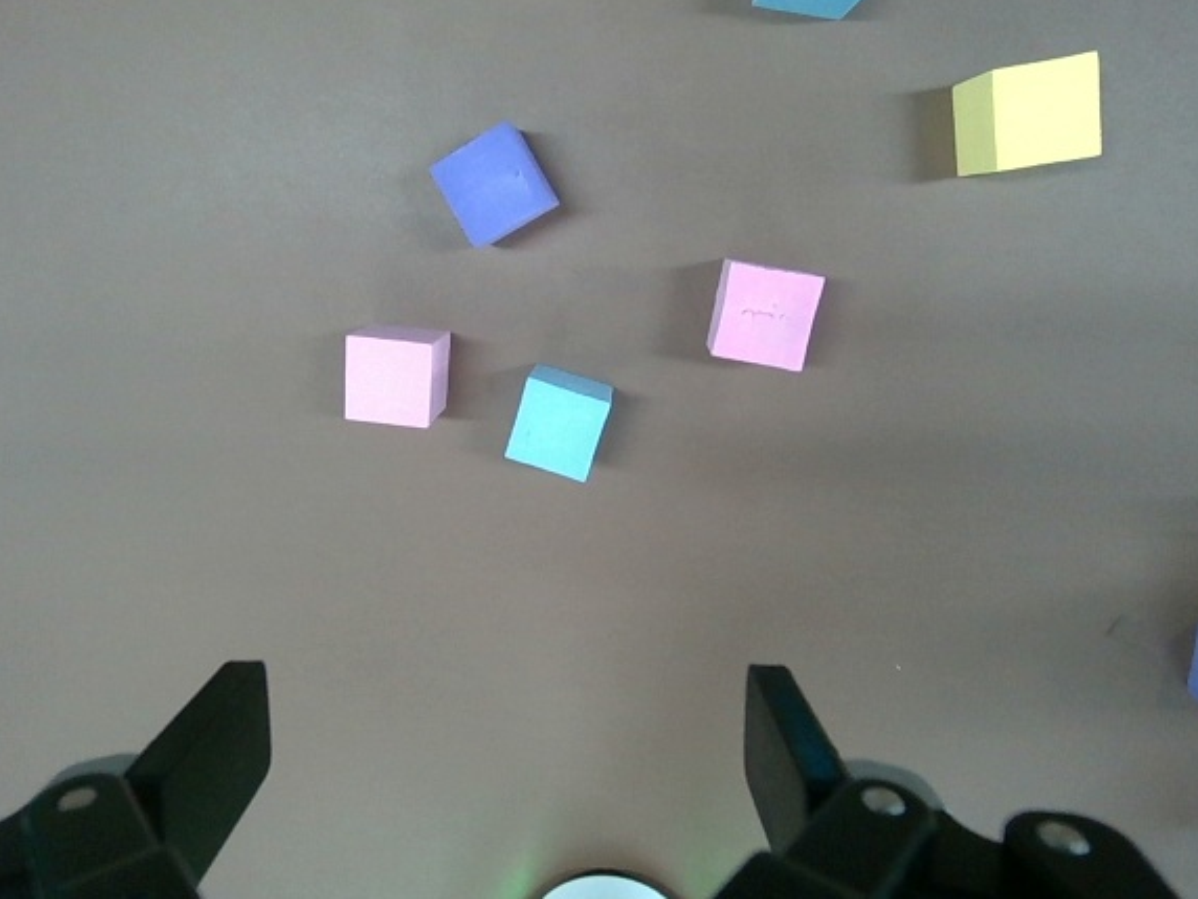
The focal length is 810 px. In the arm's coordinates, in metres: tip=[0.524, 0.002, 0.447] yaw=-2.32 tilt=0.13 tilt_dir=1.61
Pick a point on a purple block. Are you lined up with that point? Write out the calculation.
Purple block: pixel (493, 185)
Going straight down, the gripper lands at: (597, 385)
Offset right in the image ≈ -0.065 m
Offset up in the image ≈ 0.136 m
Image right, in the arm's axes = (cos(yaw), sin(yaw)) = (cos(-2.32), sin(-2.32)) = (-0.681, -0.732)
Image up, in the arm's axes = (-sin(yaw), cos(yaw)) = (0.732, -0.681)
Move = offset right · image right + offset up · image up = -0.065 · (-0.681, -0.732) + 0.136 · (0.732, -0.681) = (0.144, -0.045) m
Goal = tip + move = (0.524, 0.002) + (0.144, -0.045) = (0.668, -0.043) m
Distance to move = √(0.144² + (-0.045)²) = 0.151 m
Lined up (within 0.02 m)? 0.151 ≥ 0.02, so no
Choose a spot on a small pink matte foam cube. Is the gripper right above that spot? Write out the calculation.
Small pink matte foam cube: pixel (763, 302)
Going straight down, the gripper lands at: (597, 385)
Offset right in the image ≈ 0.110 m
Offset up in the image ≈ 0.058 m
Image right, in the arm's axes = (cos(yaw), sin(yaw)) = (cos(-2.32), sin(-2.32)) = (-0.681, -0.732)
Image up, in the arm's axes = (-sin(yaw), cos(yaw)) = (0.732, -0.681)
Move = offset right · image right + offset up · image up = 0.110 · (-0.681, -0.732) + 0.058 · (0.732, -0.681) = (-0.032, -0.120) m
Goal = tip + move = (0.524, 0.002) + (-0.032, -0.120) = (0.492, -0.118) m
Distance to move = √((-0.032)² + (-0.120)²) = 0.124 m
Lined up (within 0.02 m)? 0.124 ≥ 0.02, so no
